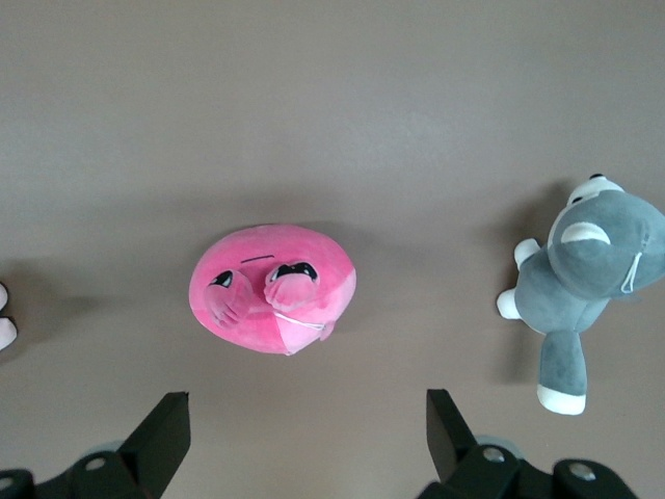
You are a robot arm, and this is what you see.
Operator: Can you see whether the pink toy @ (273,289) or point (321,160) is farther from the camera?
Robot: point (321,160)
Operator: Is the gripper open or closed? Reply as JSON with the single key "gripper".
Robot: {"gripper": "open"}
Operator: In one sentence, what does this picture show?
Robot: A robot gripper's black jaws are in view near some soft plush toys lying on a plain, light-coloured surface.
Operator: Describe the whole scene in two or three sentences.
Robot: A round pink plush with a face lies near the middle of a plain greyish-beige surface, and a grey and white stuffed animal lies to its right. Part of something white pokes in at the left edge. Two black gripper jaws, set apart from each other, reach in from the bottom.
